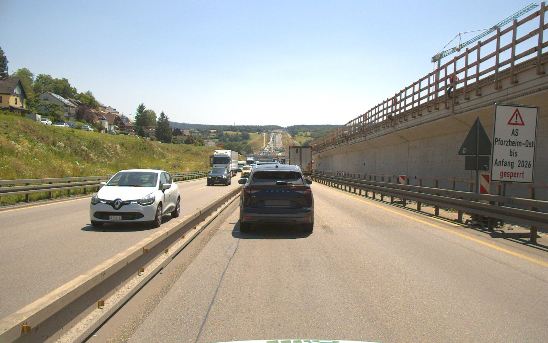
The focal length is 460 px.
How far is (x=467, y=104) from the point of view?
20.0 metres

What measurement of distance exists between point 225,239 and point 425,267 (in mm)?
4395

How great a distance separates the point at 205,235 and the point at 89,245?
2.47 m

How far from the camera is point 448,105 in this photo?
2212 cm

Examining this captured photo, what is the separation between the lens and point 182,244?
28.2 feet

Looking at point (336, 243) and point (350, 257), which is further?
point (336, 243)

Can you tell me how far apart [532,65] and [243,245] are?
463 inches

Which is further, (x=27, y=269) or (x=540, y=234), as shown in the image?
(x=540, y=234)

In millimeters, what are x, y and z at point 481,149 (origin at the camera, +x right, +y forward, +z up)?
(6106, 13838, 539)

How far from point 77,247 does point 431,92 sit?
20025 millimetres

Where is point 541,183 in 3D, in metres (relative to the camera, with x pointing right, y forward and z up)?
(7.67, 13.44, -0.41)

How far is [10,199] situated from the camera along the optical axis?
1783cm

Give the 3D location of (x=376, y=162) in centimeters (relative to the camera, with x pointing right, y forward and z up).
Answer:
(878, 4127, 54)

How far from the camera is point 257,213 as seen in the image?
10.3 meters

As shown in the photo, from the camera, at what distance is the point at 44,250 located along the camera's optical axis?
27.3 feet

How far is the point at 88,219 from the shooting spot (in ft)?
44.8

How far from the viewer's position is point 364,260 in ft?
25.7

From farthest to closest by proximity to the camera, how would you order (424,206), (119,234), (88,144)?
1. (88,144)
2. (424,206)
3. (119,234)

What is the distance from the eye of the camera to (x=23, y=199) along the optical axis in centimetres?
1913

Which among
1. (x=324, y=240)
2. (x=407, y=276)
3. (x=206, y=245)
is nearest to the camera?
(x=407, y=276)

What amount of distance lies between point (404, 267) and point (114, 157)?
68536 millimetres

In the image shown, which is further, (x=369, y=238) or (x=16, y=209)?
(x=16, y=209)

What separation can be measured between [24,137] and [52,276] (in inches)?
1417
